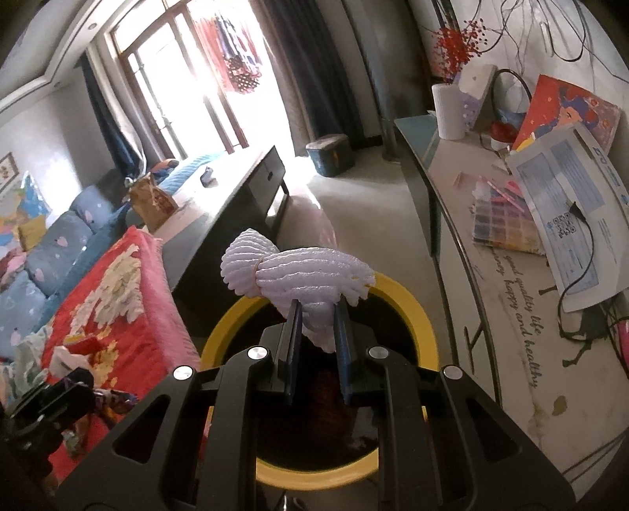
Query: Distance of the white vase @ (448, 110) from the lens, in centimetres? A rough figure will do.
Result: 61 cm
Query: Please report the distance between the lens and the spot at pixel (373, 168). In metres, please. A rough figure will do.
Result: 1.62 m
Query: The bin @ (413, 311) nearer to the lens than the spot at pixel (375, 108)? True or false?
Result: true
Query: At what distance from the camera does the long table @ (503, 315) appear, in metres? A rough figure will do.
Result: 0.25 m
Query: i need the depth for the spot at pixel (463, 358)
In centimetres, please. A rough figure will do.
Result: 41 cm
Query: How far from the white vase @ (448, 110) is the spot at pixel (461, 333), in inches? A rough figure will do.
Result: 27 in
